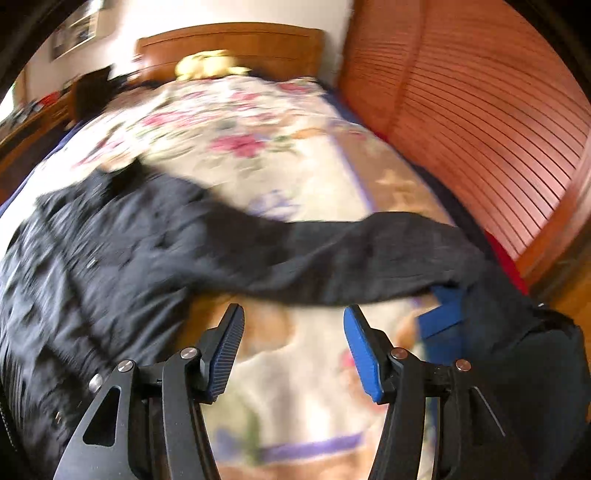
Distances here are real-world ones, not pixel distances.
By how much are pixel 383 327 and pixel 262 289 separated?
153mm

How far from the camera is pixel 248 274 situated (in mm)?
265

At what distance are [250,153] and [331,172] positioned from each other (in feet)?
0.72

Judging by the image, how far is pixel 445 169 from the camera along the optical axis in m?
0.48

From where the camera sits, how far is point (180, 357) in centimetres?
6.7

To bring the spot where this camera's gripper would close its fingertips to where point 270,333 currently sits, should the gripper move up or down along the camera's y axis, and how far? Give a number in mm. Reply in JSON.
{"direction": "down", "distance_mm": 58}

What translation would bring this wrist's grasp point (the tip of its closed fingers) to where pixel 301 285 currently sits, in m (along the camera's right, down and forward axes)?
(0.008, 0.004, 0.139)

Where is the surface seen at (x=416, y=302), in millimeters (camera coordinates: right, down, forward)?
(162, 68, 267)

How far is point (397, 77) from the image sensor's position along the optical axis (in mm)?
586

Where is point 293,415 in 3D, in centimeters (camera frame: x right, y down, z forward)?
(-0.1, 16.5, 18.6)

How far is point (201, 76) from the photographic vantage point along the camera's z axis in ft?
3.29

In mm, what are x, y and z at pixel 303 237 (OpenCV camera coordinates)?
(12, -19, 315)

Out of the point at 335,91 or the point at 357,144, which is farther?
the point at 335,91

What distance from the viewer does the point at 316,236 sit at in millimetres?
316

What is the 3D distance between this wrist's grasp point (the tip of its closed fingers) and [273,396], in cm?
13.7

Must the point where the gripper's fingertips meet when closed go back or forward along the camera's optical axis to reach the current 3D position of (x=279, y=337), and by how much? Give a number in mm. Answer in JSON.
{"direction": "forward", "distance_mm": 119}

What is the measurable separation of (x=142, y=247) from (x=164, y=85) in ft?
4.71

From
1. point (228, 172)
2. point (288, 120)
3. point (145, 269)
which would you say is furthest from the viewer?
point (288, 120)

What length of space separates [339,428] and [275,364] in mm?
100

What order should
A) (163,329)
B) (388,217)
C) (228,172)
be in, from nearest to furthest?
(163,329) → (388,217) → (228,172)

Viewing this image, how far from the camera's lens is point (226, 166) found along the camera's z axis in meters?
0.47

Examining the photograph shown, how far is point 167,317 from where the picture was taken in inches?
8.80

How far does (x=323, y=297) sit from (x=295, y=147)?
0.40 metres

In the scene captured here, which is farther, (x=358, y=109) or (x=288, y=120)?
(x=358, y=109)

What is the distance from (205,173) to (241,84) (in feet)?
3.19

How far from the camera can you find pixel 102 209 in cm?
31.9

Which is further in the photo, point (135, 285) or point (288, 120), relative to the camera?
point (288, 120)
